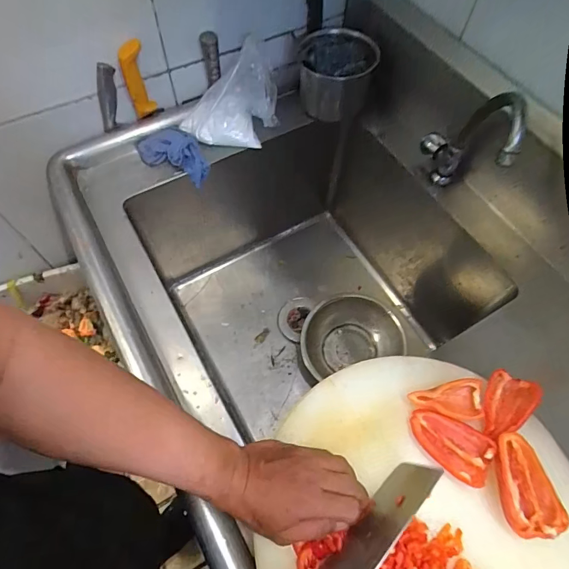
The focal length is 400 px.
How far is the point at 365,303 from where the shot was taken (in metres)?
0.913

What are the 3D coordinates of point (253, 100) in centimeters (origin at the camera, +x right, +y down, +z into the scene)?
(-5.8, -34.6, 74.8)

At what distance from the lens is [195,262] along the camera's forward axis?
974 millimetres

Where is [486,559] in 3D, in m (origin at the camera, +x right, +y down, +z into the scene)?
(0.214, 0.291, 0.421)

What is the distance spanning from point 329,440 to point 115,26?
2.204ft

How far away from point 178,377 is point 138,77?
0.518 m

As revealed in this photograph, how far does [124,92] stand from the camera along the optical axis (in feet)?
2.273

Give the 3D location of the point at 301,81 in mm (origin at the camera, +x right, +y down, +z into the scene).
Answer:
(33, -385, 757)

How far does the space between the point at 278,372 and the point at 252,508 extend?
54.1 cm

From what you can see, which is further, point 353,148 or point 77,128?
point 353,148

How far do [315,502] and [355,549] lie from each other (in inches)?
3.53

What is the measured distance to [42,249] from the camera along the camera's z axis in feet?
2.870

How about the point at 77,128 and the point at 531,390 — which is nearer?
the point at 531,390

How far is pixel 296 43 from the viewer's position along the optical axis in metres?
0.823

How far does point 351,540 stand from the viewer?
0.419 metres

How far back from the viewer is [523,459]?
1.412ft

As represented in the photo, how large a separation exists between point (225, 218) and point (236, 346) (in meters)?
0.298

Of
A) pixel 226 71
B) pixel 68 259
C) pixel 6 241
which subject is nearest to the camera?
pixel 226 71

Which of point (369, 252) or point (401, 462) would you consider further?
point (369, 252)

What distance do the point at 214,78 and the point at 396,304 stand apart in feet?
2.151

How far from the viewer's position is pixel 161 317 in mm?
603

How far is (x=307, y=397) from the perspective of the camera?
48.6 centimetres

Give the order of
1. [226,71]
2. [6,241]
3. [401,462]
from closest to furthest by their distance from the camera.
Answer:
[401,462]
[226,71]
[6,241]
